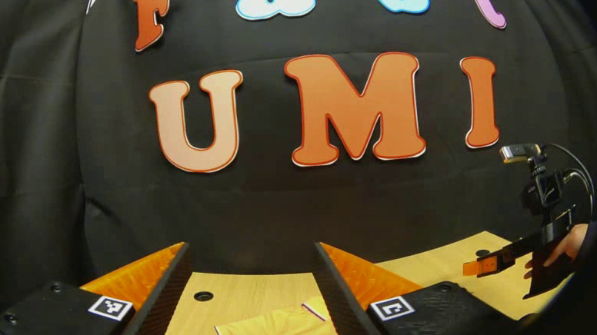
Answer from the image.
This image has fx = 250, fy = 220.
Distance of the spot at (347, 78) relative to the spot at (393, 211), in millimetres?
456
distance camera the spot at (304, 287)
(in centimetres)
63.8
